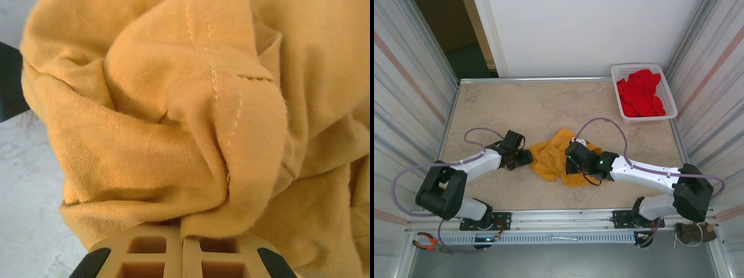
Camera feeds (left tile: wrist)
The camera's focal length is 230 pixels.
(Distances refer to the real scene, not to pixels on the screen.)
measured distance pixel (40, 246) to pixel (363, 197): 28 centimetres
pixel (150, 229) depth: 7 centimetres
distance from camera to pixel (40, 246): 23 centimetres
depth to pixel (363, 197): 13 centimetres
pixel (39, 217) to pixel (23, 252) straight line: 4 centimetres
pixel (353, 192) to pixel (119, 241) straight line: 14 centimetres
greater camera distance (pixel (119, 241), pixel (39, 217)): pixel (39, 217)
